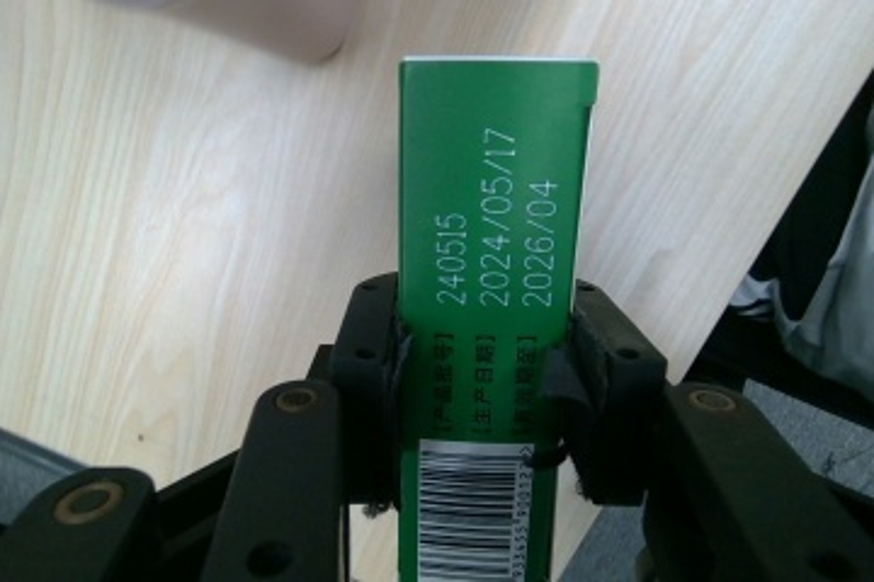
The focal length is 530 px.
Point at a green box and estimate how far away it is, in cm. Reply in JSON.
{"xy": [496, 112], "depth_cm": 8.1}
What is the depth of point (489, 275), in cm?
8.7
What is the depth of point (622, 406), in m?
0.077
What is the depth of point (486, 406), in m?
0.091
